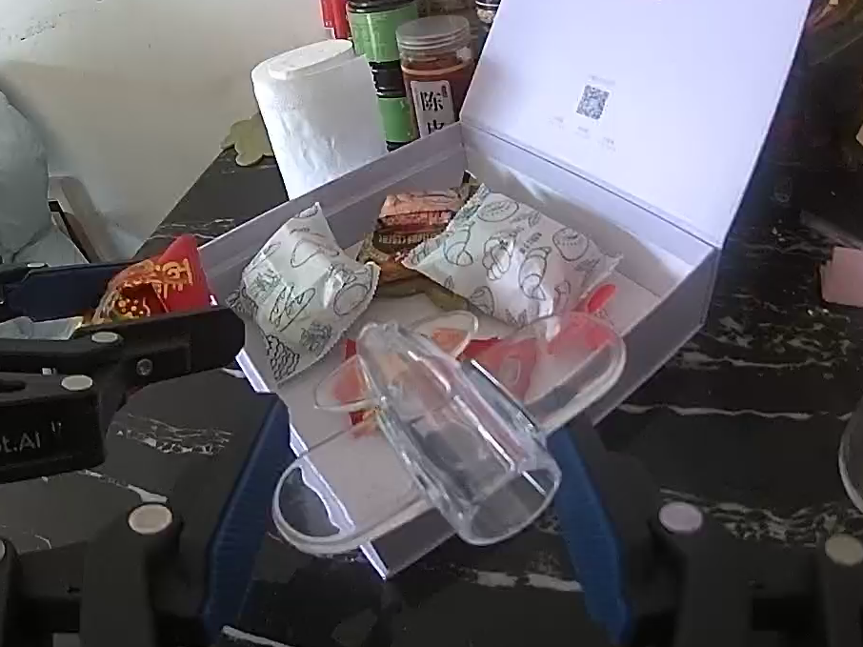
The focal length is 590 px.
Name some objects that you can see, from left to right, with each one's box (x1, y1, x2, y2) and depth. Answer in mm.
- white patterned snack packet: [228, 204, 378, 384], 320 mm
- white tissue roll: [251, 39, 387, 198], 381 mm
- plastic spice jar: [377, 95, 418, 150], 517 mm
- plastic spice jar: [397, 15, 475, 136], 431 mm
- white patterned snack packet: [403, 186, 619, 326], 310 mm

